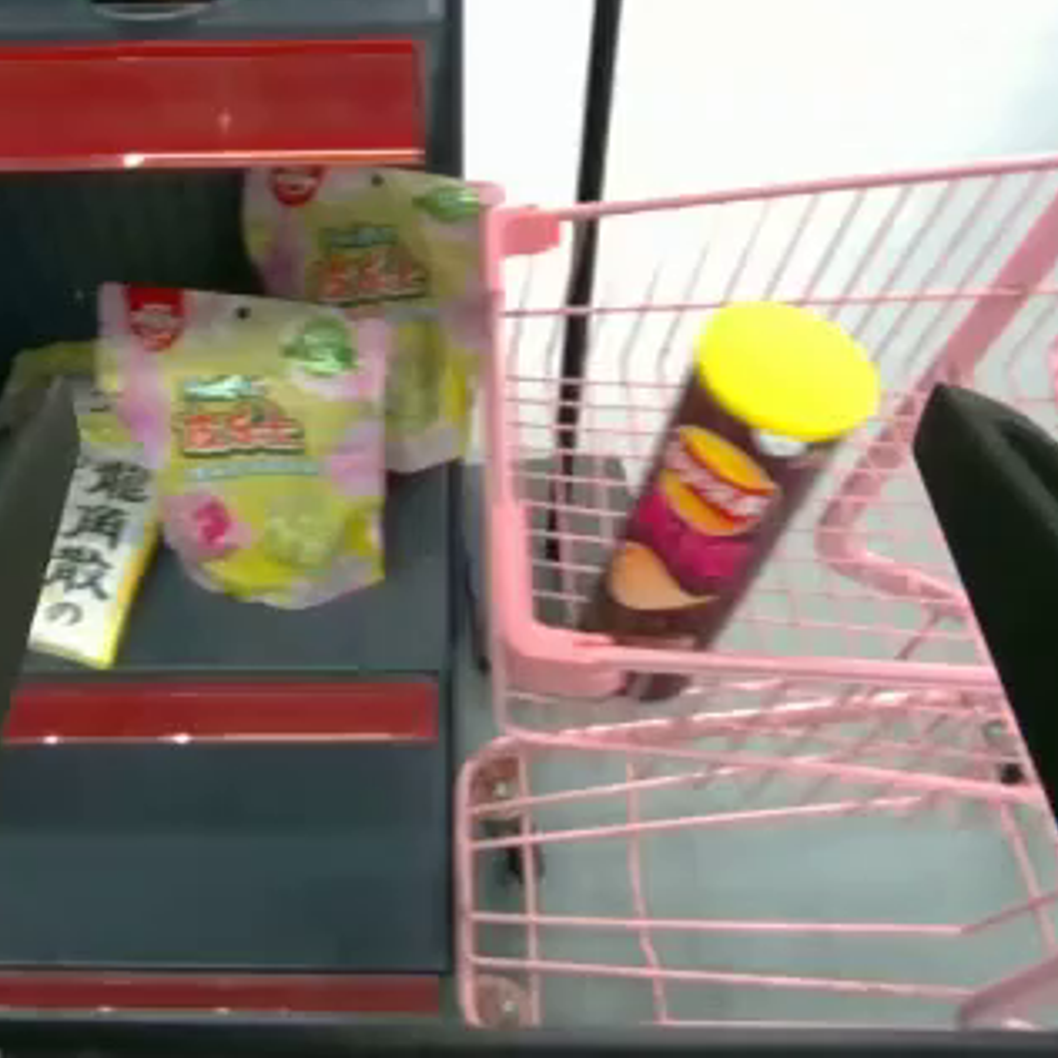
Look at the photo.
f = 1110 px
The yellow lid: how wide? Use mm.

68

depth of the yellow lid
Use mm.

419

